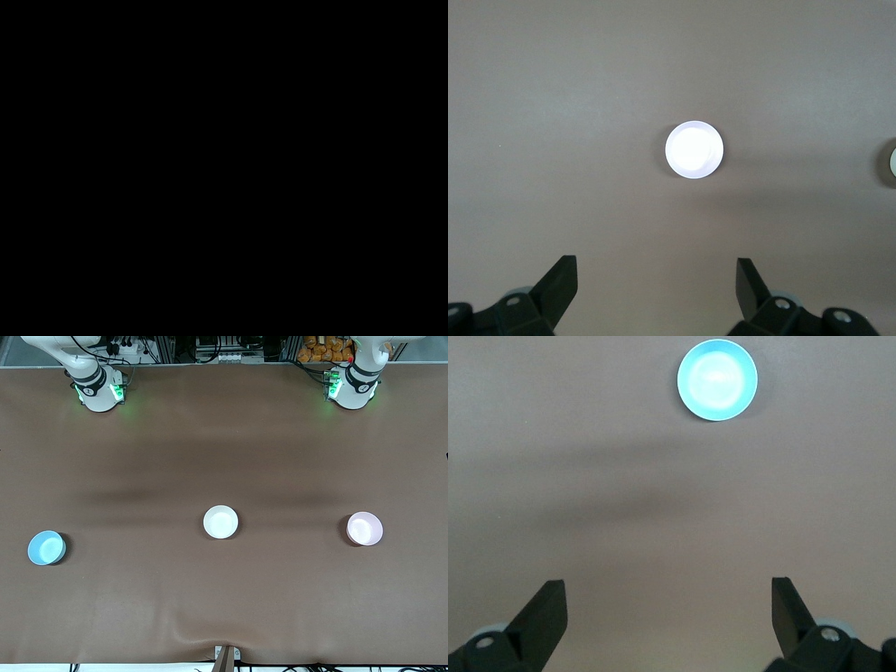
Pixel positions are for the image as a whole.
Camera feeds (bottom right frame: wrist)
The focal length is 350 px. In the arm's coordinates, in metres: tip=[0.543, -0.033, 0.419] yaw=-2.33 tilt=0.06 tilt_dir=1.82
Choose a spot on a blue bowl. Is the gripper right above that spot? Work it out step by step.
Blue bowl: at (718, 378)
Where the gripper would land: (691, 450)
Error right in the image ≈ 0.045 m
Error up in the image ≈ 0.116 m
Image right, in the arm's axes = (cos(yaw), sin(yaw)) = (cos(-2.33), sin(-2.33)) = (-0.688, -0.725)
Image up, in the arm's axes = (-sin(yaw), cos(yaw)) = (0.725, -0.688)
Move = error right × image right + error up × image up = 0.045 × (-0.688, -0.725) + 0.116 × (0.725, -0.688) = (0.053, -0.112) m
Target = tip + move = (0.543, -0.033) + (0.053, -0.112) = (0.596, -0.145) m
Distance to move = √(0.053² + (-0.112)²) = 0.124 m
Lined up (within 0.02 m)? 0.124 ≥ 0.02, so no
